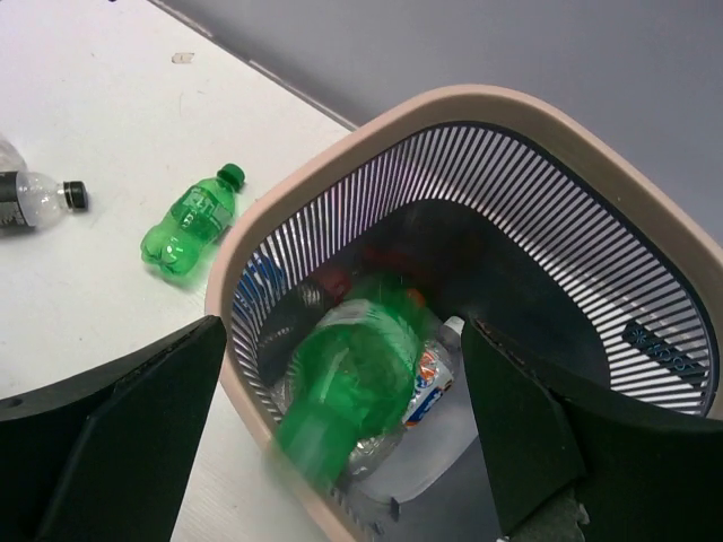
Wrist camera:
Of the green bottle near (199, 217) and the bin, which one is farther from the camera?
green bottle
How far is the dark label near (11, 213) from where the picture was taken (centimeters)? Leave out the unit.
48.1
how wide the green bottle near (199, 217) is (centimeters)? Leave out the unit.
5.9
What is the distance between the green bottle near (199, 217) and the bin near (601, 276), measured point to point (centimeters)? Leave out the unit.
40.1
